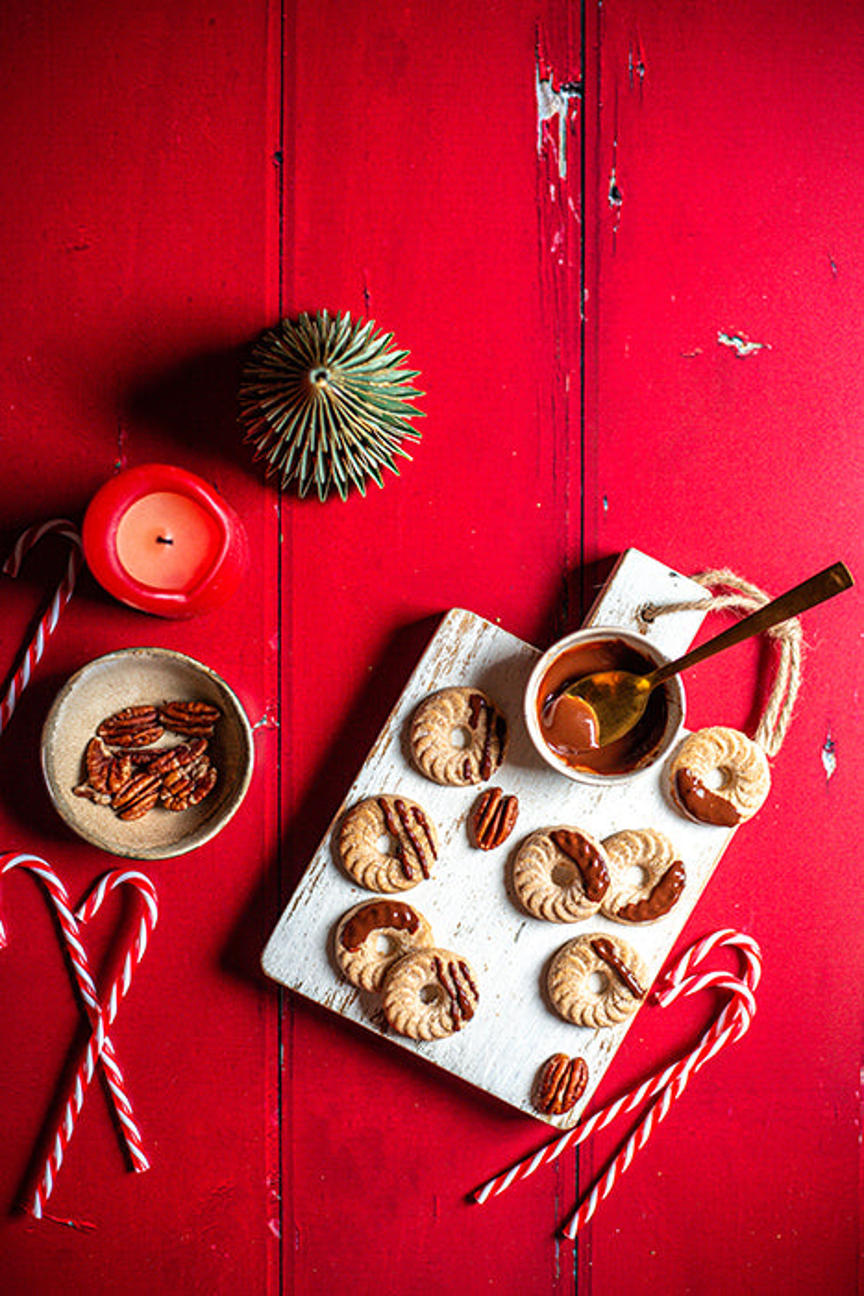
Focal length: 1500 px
the shortbread cookie @ (596, 980) width (real):
1.8 in
true length of the candy cane @ (98, 1032):
6.5 in
the knotted rope loop @ (781, 637) width estimate:
2.9 in
the bowl of pecans @ (147, 752) width across:
3.8 in
width across the red pillar candle @ (165, 541):
2.9 in
true length of the metal spoon @ (637, 689):
5.1 in
Distance (the candy cane @ (98, 1032), the bowl of pecans @ (147, 752)):
5.2 in
